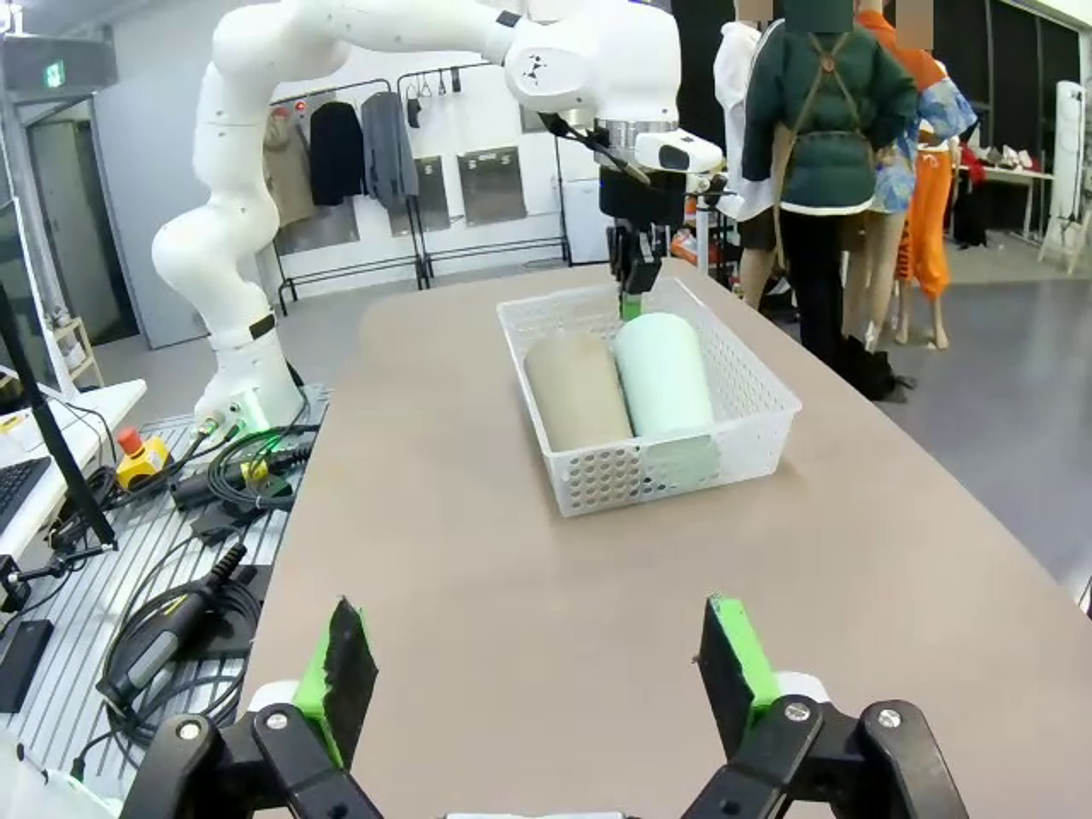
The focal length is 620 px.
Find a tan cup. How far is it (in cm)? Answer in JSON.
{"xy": [579, 389], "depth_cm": 51.1}
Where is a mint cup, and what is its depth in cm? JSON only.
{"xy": [666, 384], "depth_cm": 51.7}
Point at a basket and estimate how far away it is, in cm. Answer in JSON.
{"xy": [666, 480], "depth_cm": 48.9}
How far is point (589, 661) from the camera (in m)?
0.373
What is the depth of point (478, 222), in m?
3.944
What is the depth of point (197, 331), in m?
3.548
